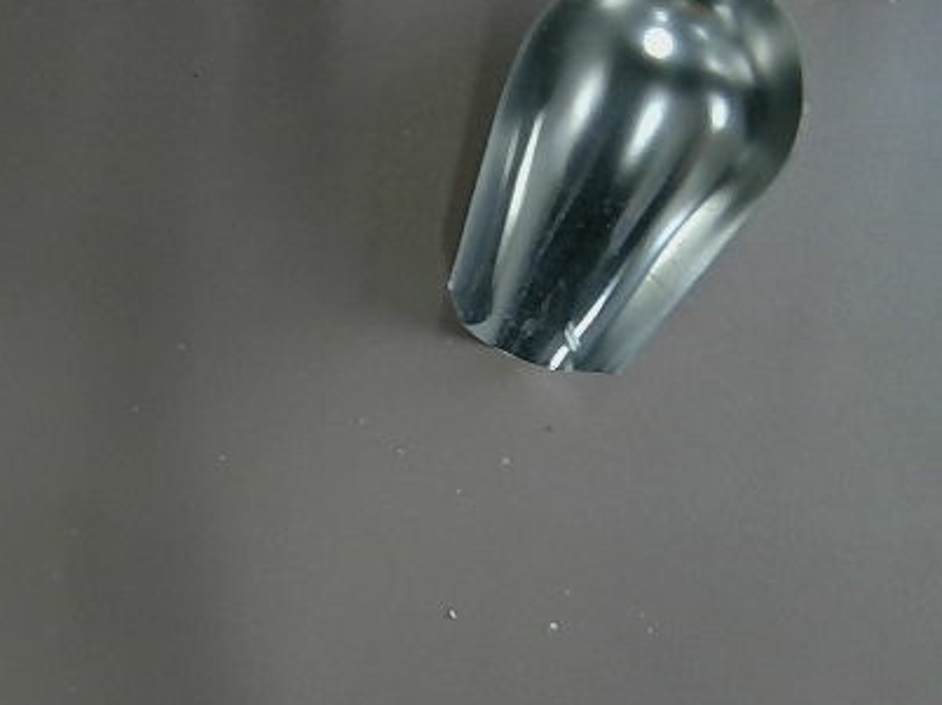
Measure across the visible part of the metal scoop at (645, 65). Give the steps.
Real span: about 9.4 cm
Endpoints: (532, 28), (801, 117)
Span in pixels = sqrt((801 - 532)^2 + (117 - 28)^2) = 283 px
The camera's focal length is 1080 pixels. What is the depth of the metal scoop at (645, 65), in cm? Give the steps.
Depth = focal length * real span / span in pixels = 1080 * 9.4 / 283 = 35.9 cm
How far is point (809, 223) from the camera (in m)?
0.404
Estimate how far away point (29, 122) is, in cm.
38.4
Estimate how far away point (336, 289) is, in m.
0.397
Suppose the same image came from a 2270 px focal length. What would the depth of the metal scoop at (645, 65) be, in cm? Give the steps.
Depth = focal length * real span / span in pixels = 2270 * 9.4 / 283 = 75.4 cm
